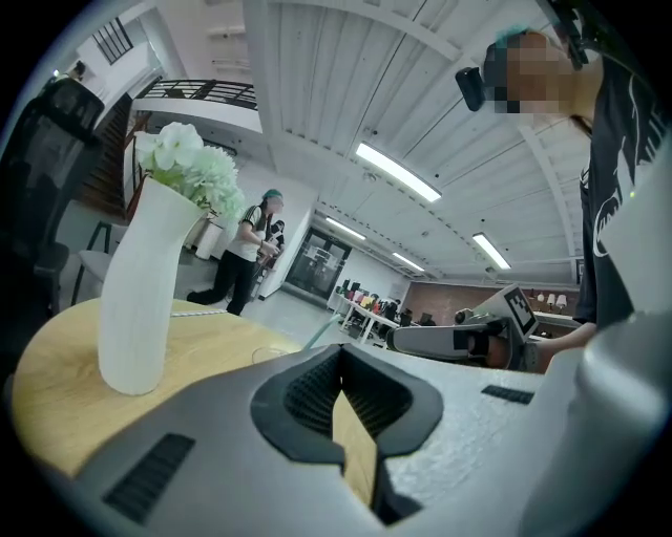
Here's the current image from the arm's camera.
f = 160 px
Operator: Tell me the distance from the viewpoint to the surface at (x=226, y=237). Round it.
Robot: About 10 ft
Operator: Of the surface at (x=310, y=267) and the surface at (x=195, y=286), is the latter farther from the camera?
Robot: No
Operator: Check whether the distance from the camera to the surface at (x=302, y=184) exceeds 5.1 ft.
Robot: Yes
Operator: how far away is the surface at (x=361, y=201) from the camera in this shot
Round it.
Robot: About 11 ft
